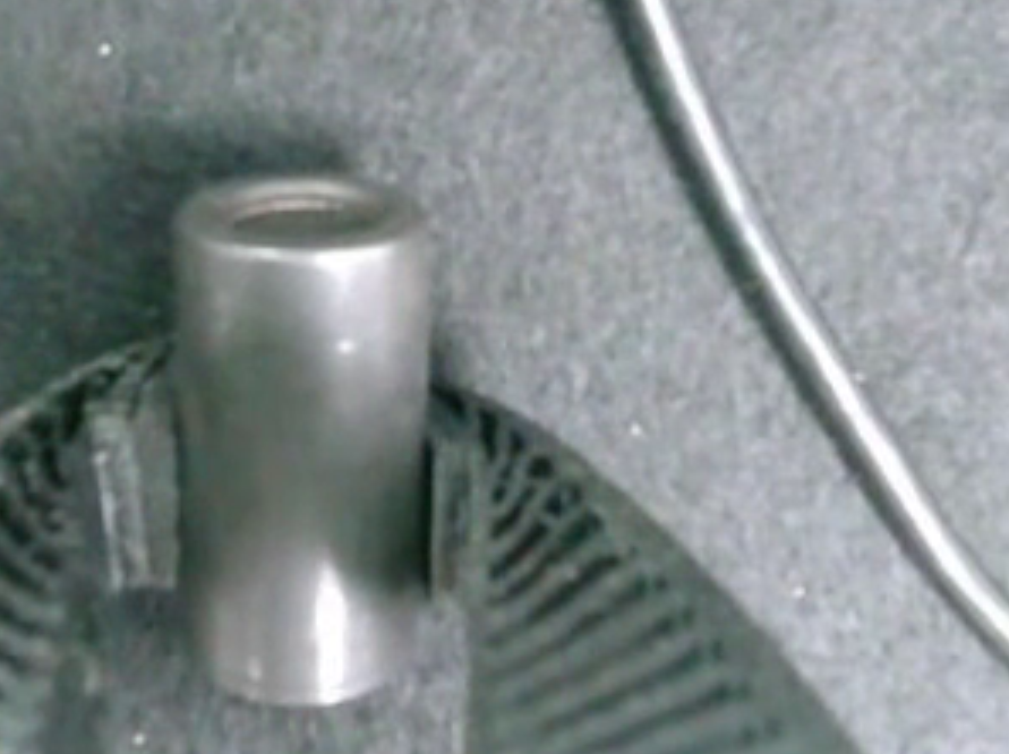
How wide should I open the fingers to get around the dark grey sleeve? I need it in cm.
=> The true width of the dark grey sleeve is 1.8 cm.
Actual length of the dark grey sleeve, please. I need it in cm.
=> Along its longest axis, the dark grey sleeve measures 3.9 cm.
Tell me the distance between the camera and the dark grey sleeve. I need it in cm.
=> From the viewpoint of this photo, the dark grey sleeve is 10.8 cm away.
